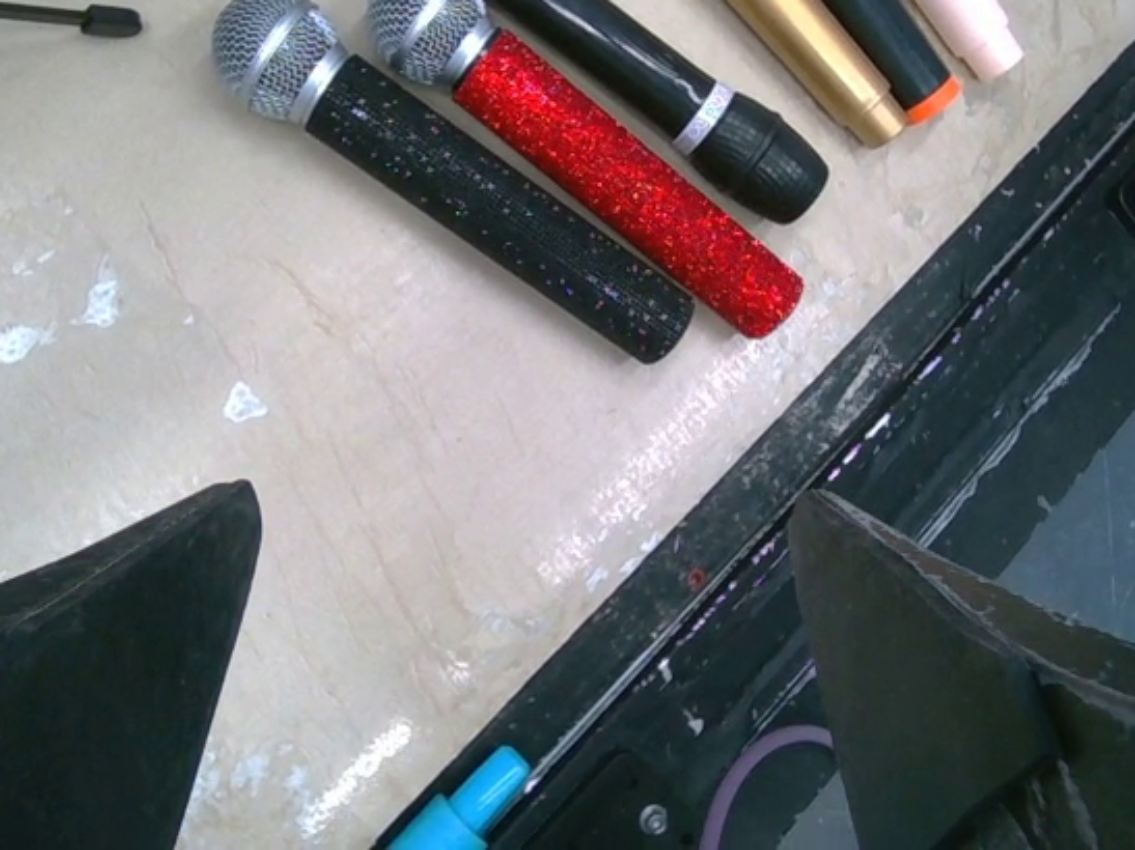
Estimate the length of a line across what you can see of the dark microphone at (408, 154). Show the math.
Real size ≈ 23.1 cm
Endpoints: (222, 10), (664, 354)
Apparent size = √((664 − 222)² + (354 − 10)²) = 560 px
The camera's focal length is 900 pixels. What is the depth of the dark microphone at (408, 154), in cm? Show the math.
Distance from the camera = focal length × real size ÷ apparent size = 900 × 23.1 ÷ 560 = 37.1 cm
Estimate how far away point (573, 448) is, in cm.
42.4
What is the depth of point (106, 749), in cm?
9.8
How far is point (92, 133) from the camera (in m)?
0.369
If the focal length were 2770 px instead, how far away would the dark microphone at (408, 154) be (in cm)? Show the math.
Distance from the camera = focal length × real size ÷ apparent size = 2770 × 23.1 ÷ 560 = 114.3 cm
